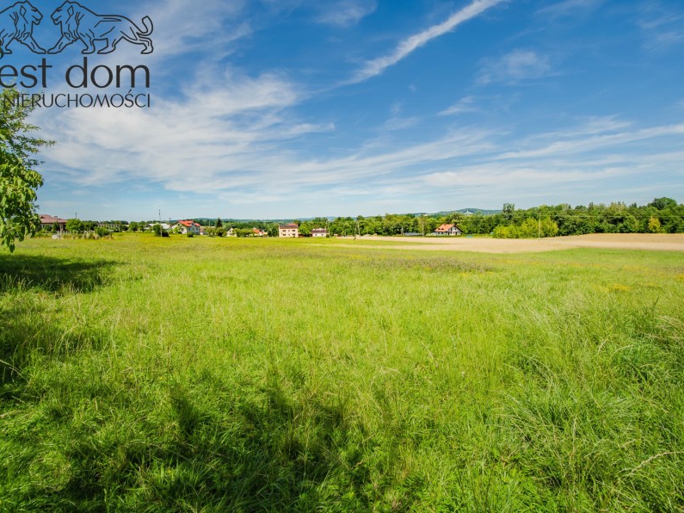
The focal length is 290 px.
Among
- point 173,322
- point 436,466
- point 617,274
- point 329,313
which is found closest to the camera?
point 436,466

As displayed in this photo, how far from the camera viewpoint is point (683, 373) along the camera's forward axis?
459cm

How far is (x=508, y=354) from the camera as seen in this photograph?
581 cm

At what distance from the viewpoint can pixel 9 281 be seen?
10002mm

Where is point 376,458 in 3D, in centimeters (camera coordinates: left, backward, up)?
(-37, -331, -225)

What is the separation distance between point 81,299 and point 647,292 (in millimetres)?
20066

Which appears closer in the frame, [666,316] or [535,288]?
[666,316]

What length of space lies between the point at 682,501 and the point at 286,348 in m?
5.25

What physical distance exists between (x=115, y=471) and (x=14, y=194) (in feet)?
21.1

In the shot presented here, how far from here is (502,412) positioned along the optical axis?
4.10 m

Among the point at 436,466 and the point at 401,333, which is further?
the point at 401,333

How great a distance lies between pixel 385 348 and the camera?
587 cm

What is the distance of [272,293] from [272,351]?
15.4 ft

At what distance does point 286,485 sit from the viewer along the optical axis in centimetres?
290

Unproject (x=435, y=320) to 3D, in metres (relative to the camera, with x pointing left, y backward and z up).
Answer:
(-2.34, -7.60, -1.63)

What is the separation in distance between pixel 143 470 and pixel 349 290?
923 cm

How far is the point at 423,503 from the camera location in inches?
110

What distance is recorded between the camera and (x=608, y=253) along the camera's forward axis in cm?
4143

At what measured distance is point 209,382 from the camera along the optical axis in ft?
14.9

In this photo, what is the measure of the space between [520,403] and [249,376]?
398cm

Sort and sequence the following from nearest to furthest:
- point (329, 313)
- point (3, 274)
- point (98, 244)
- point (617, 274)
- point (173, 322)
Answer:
point (173, 322), point (329, 313), point (3, 274), point (617, 274), point (98, 244)

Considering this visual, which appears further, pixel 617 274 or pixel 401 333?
pixel 617 274

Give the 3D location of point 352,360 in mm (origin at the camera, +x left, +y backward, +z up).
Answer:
(-163, -5430, -1914)
